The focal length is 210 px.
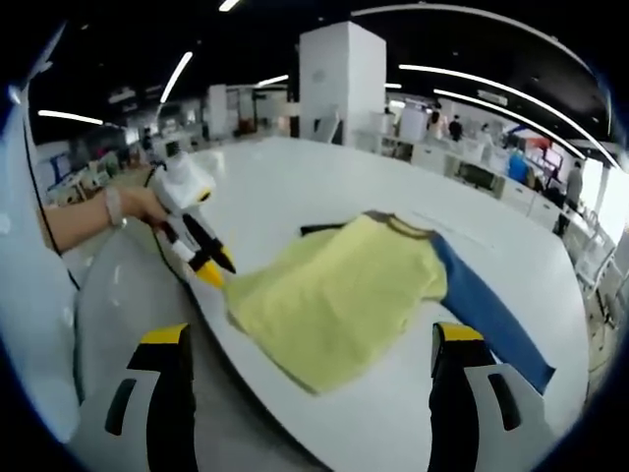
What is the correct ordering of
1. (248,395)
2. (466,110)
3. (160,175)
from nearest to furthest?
(248,395) < (160,175) < (466,110)

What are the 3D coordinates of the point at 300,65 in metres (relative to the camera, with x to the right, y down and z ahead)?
(-0.180, -2.842, 2.597)

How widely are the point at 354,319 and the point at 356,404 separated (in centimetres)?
12.1

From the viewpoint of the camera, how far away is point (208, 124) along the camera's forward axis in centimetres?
545.2

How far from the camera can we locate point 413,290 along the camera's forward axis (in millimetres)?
302

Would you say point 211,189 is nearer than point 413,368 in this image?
No

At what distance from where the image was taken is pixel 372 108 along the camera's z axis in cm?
278.2

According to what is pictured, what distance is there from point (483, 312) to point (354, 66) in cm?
318.9

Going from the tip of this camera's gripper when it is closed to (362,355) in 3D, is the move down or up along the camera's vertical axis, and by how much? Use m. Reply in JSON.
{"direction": "down", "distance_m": 0.090}

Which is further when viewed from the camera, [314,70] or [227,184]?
[314,70]

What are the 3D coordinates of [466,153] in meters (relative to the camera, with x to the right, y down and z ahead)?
(1.721, -0.918, 1.704)

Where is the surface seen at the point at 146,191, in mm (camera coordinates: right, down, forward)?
(-245, -68, 235)

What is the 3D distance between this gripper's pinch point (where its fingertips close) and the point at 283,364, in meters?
0.141

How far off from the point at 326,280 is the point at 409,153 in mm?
5020

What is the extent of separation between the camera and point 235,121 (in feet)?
19.725

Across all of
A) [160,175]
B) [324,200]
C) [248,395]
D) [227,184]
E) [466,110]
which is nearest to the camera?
[248,395]

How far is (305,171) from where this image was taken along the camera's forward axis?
33.15 inches

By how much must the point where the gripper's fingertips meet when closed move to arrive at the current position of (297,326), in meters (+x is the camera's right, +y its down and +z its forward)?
(-0.030, 0.067, 0.137)

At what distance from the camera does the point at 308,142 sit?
59.99 inches

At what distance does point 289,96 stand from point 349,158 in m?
2.987

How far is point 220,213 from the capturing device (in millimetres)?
536

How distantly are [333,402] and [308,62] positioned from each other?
3.759 metres

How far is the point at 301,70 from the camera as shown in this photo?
2.646 m

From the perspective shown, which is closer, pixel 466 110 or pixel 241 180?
pixel 241 180

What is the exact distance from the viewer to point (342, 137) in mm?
2763

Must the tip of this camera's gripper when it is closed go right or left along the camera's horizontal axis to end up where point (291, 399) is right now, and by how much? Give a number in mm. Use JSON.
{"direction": "left", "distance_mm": 34}

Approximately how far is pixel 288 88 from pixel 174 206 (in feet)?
12.548
